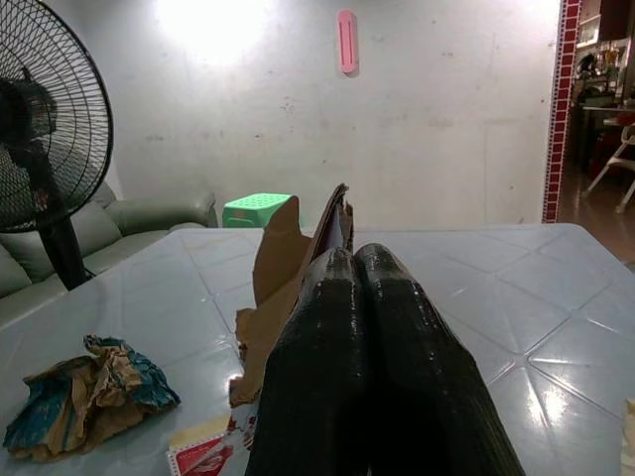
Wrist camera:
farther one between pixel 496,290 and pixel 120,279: pixel 120,279
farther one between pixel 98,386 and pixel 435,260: pixel 435,260
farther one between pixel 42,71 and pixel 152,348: pixel 42,71
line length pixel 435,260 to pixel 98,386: 18 inches
